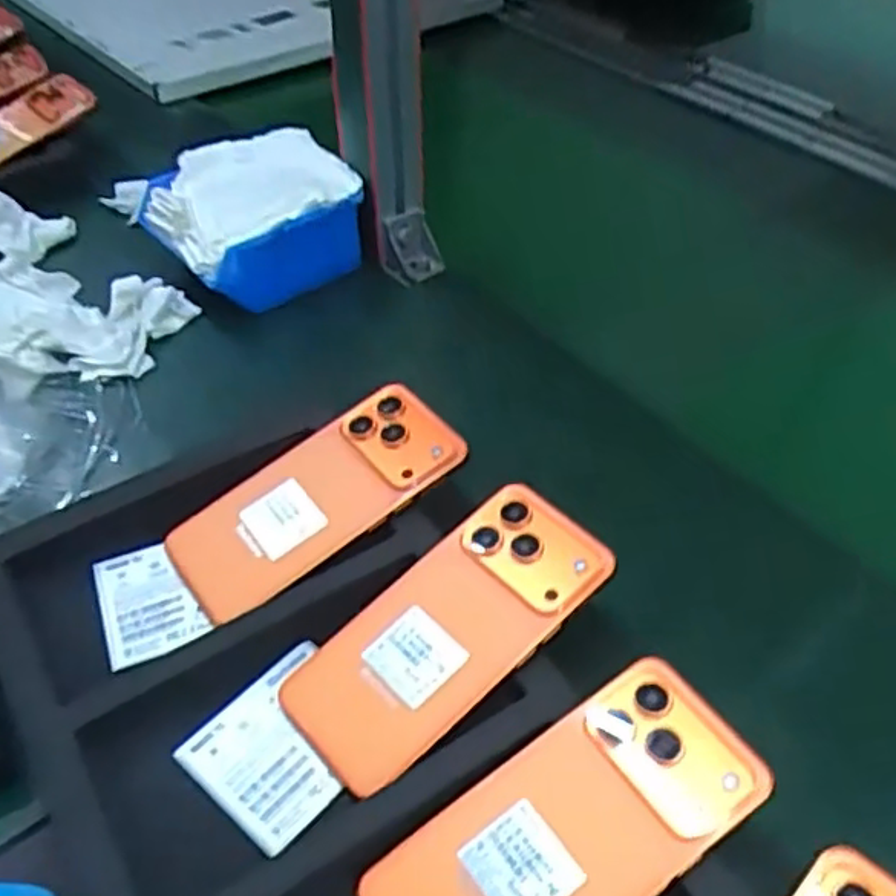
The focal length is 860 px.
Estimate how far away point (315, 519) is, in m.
0.469
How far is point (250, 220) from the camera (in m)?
0.610
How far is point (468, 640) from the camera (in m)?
0.413
